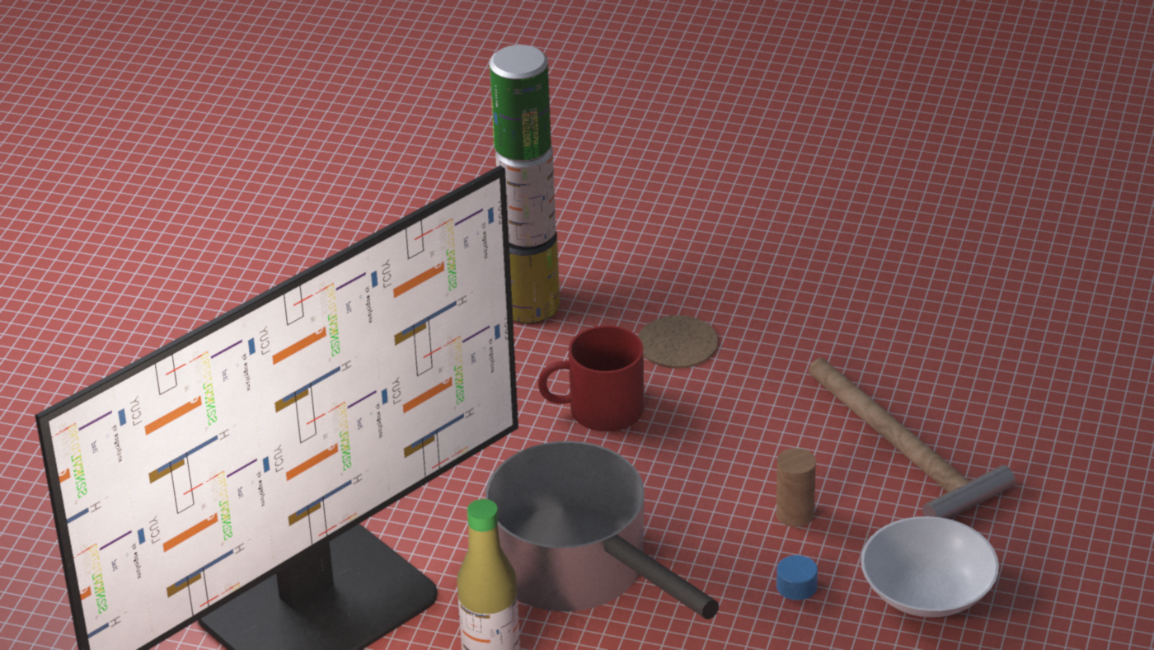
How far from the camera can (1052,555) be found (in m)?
3.212

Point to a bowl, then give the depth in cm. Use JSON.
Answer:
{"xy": [929, 566], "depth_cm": 319.7}

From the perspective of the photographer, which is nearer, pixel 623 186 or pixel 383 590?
pixel 383 590

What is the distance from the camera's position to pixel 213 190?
12.379ft

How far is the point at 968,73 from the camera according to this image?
3935 millimetres

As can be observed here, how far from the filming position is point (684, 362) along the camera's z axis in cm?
347.6

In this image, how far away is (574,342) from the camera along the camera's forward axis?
11.108 feet

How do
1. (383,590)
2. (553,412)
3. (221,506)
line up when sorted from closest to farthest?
1. (221,506)
2. (383,590)
3. (553,412)

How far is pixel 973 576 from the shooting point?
124.86 inches

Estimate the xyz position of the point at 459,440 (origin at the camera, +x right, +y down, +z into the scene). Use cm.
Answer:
(-12.7, 12.5, 320.7)

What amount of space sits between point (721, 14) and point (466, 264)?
1.093 meters

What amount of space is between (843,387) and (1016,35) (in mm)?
809

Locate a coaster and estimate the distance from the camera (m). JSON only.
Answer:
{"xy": [678, 341], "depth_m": 3.506}

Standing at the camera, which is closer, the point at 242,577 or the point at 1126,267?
the point at 242,577

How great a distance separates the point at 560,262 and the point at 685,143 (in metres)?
0.294

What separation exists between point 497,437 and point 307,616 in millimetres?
289

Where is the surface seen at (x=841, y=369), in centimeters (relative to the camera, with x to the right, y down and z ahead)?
(30.8, 5.1, 346.6)

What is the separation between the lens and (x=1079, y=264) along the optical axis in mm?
3608

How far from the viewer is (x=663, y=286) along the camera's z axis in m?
3.596
